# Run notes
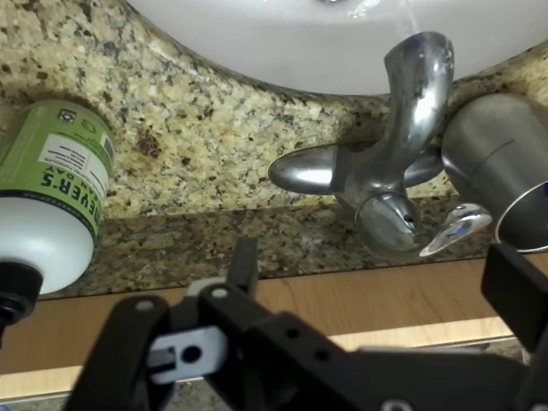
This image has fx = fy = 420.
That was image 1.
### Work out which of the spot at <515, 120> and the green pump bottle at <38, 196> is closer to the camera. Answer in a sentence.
Of the two, the spot at <515, 120> and the green pump bottle at <38, 196>, the one nearest the camera is the green pump bottle at <38, 196>.

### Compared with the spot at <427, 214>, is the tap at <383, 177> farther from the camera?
No.

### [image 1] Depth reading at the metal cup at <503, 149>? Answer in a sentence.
The image puts the metal cup at <503, 149> at a depth of 281 millimetres.

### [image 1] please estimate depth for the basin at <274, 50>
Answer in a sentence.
The basin at <274, 50> appears at a camera distance of 310 millimetres.

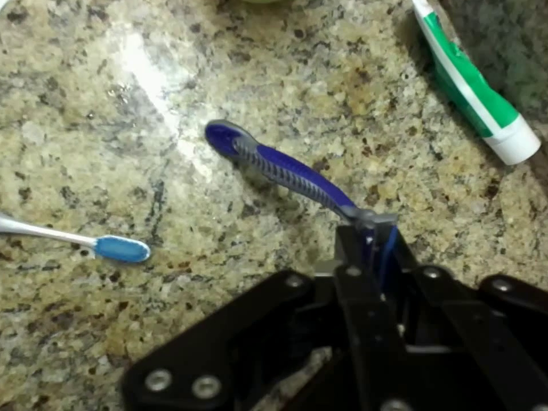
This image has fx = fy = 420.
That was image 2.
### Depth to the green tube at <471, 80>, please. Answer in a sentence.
The green tube at <471, 80> appears at a camera distance of 256 millimetres.

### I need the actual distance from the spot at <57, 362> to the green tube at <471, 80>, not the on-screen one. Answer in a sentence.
A string stretched from the spot at <57, 362> to the green tube at <471, 80> would measure 283 millimetres.

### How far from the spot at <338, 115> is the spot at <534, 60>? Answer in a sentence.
The vector from the spot at <534, 60> to the spot at <338, 115> has a length of 120 millimetres.

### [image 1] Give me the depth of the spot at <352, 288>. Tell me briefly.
The spot at <352, 288> sits 335 millimetres from the camera.

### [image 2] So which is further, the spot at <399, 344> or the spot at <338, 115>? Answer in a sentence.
Between the spot at <399, 344> and the spot at <338, 115>, the object deeper in the scene is the spot at <338, 115>.

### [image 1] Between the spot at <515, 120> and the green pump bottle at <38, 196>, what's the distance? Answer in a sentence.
Measured in 3D, the distance from the spot at <515, 120> to the green pump bottle at <38, 196> is 307 millimetres.

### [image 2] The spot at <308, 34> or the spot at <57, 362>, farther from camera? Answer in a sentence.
Of the spot at <308, 34> and the spot at <57, 362>, the more distant from the viewpoint is the spot at <308, 34>.

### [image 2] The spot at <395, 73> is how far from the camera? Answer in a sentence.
As far as I can tell, the spot at <395, 73> is 270 millimetres from the camera.

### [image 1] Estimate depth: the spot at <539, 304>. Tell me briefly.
The spot at <539, 304> sits 122 millimetres from the camera.

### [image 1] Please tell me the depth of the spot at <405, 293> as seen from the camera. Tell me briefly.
The depth of the spot at <405, 293> is 331 millimetres.

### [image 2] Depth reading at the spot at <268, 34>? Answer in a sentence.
Relative to the camera, the spot at <268, 34> sits at a depth of 249 millimetres.

